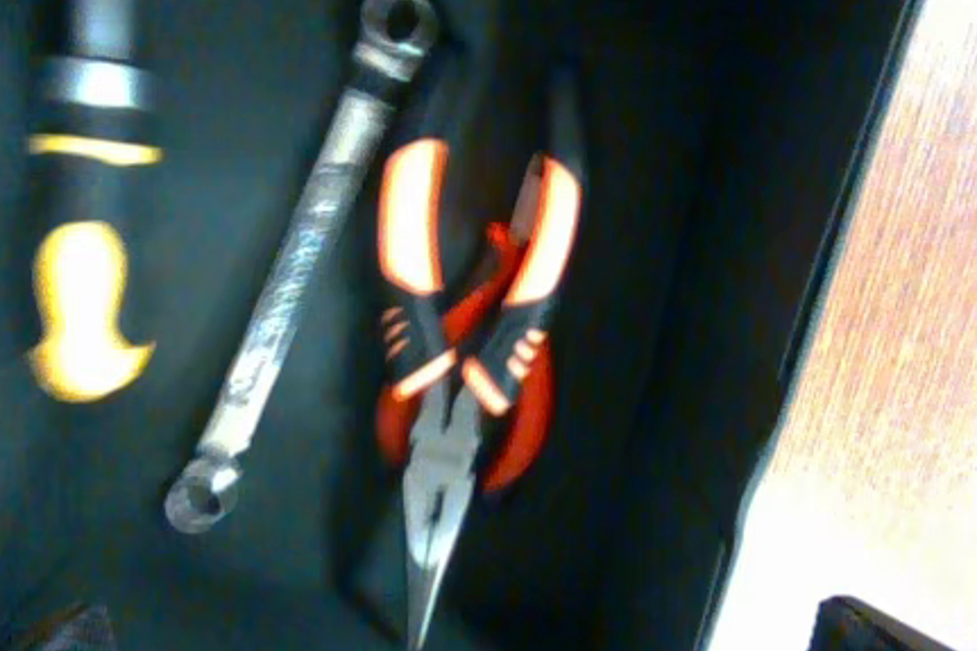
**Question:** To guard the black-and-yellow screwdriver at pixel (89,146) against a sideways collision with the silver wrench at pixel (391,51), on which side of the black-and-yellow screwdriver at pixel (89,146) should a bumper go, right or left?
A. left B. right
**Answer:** B.

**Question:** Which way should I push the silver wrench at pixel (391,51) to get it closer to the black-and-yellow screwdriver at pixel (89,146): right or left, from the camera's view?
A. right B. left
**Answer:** B.

